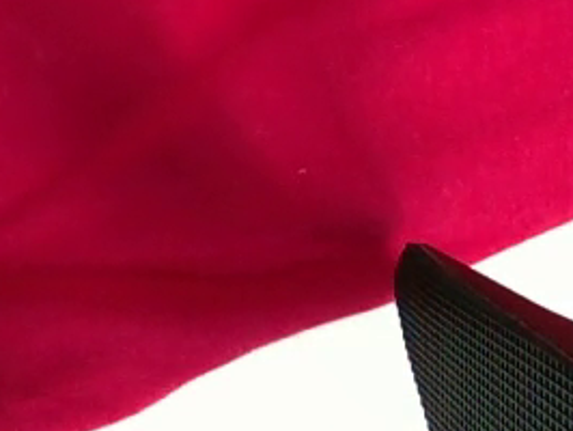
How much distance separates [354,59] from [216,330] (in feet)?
0.184

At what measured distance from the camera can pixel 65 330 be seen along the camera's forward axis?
15.5cm

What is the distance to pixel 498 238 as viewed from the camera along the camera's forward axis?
0.546ft

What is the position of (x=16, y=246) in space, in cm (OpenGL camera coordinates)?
(-4.9, -0.6, -14.8)

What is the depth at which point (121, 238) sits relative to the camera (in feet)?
0.496

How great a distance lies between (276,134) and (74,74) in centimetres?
3.7

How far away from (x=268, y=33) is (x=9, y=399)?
0.083 metres

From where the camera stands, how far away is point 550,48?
15.1cm

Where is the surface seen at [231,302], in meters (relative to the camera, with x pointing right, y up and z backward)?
(-0.011, -0.016, -0.159)

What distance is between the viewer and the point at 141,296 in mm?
155

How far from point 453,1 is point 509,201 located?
0.040 m

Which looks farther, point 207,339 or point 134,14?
point 207,339

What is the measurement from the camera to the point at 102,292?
6.06 inches

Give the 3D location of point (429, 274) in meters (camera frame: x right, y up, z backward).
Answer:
(0.023, -0.010, -0.145)

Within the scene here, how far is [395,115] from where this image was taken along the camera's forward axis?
0.152m

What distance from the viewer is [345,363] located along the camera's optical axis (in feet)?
0.588

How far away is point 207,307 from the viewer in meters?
0.159

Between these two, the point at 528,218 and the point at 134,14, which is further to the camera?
the point at 528,218

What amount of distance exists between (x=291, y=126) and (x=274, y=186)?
0.012 metres

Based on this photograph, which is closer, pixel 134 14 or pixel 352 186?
pixel 134 14
